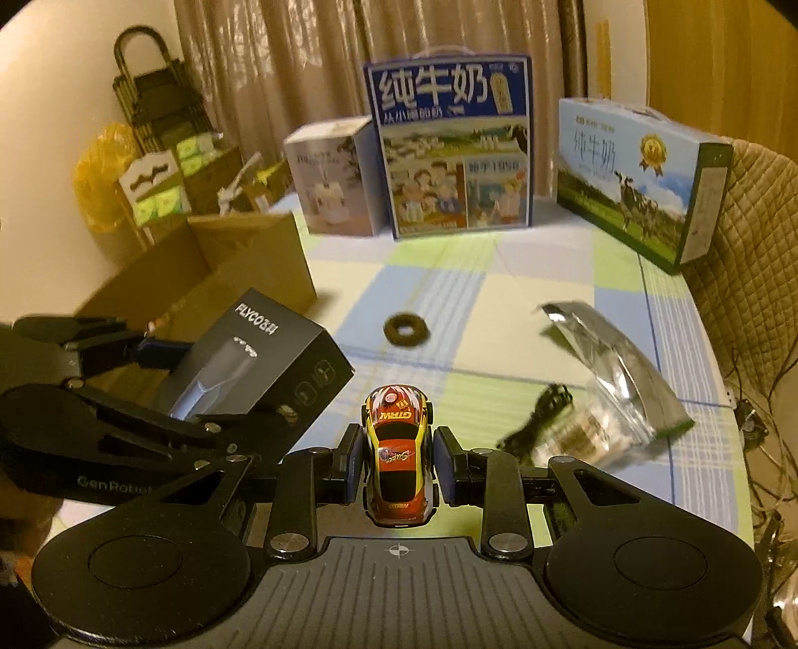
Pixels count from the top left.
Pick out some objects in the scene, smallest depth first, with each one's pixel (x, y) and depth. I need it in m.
1. silver foil pouch: [651, 409], 0.254 m
2. clear plastic packet: [598, 429], 0.255 m
3. blue milk carton box: [655, 183], 0.387 m
4. brown tape roll: [420, 333], 0.401 m
5. blue milk carton box: [455, 133], 0.455 m
6. brown cardboard box: [179, 287], 0.492 m
7. brown cardboard box: [270, 184], 1.112 m
8. brown cardboard box: [202, 187], 1.113 m
9. yellow plastic bag: [95, 215], 1.145 m

